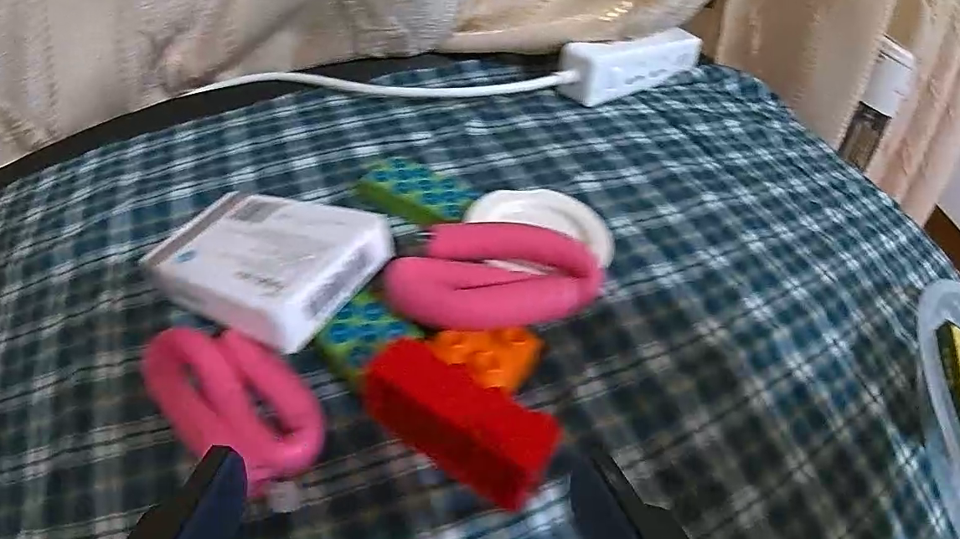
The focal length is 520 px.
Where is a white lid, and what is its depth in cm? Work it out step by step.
Position in the image: (550, 209)
Edge pixels: (482, 196), (612, 240)
Size in the image = √((612 - 482)² + (240 - 196)²) = 137 px
Actual size ≈ 6.5 cm
Depth = focal length × actual size / size in the image = 520 × 6.5 / 137 = 24.7 cm
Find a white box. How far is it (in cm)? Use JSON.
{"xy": [266, 266], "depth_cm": 18.8}
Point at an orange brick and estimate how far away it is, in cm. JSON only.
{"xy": [498, 356], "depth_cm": 18.0}
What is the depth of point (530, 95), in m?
0.36
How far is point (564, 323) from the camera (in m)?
0.22
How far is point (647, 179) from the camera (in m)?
0.29
